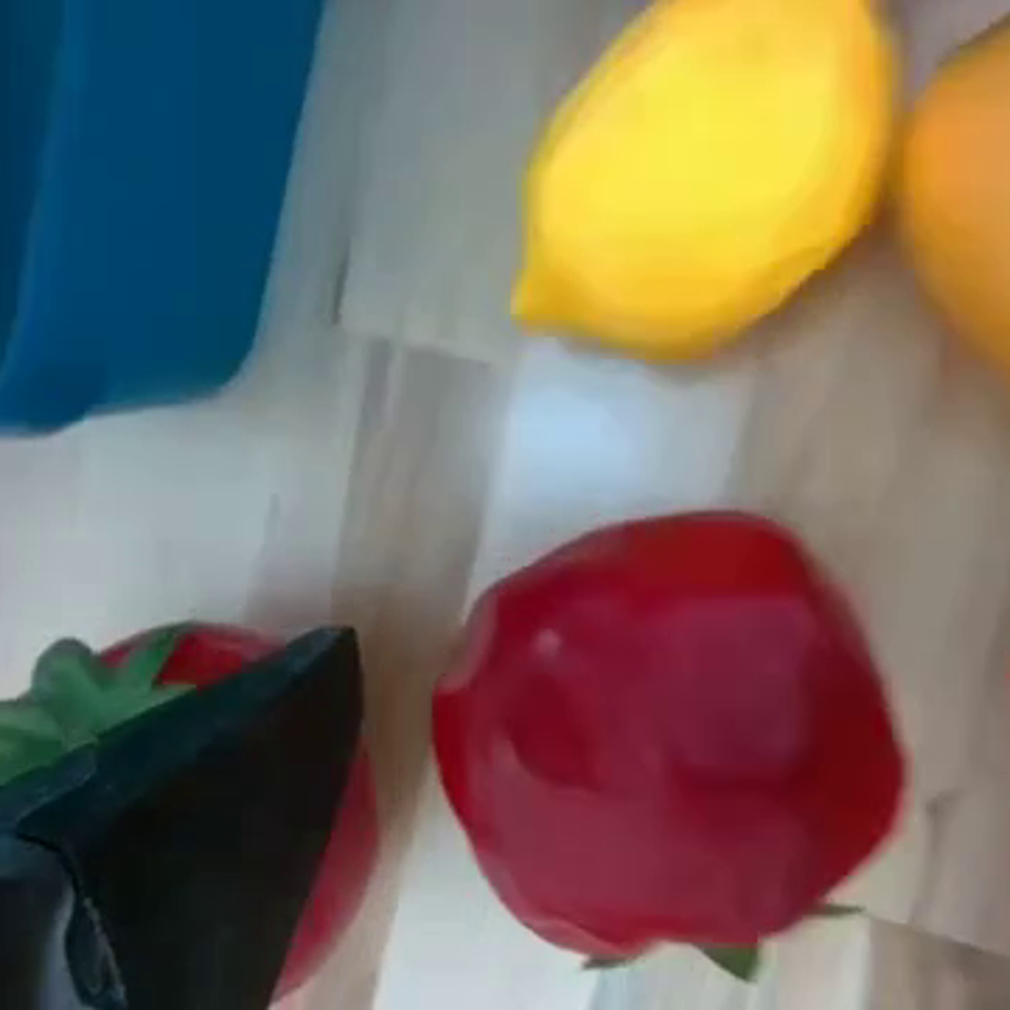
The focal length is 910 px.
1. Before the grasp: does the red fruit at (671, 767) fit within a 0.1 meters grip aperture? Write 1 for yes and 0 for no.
1
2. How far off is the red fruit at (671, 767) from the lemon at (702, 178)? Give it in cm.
approximately 7.9 centimeters
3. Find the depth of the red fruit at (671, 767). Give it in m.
approximately 0.114 meters
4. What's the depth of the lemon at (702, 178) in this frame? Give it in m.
approximately 0.125 meters
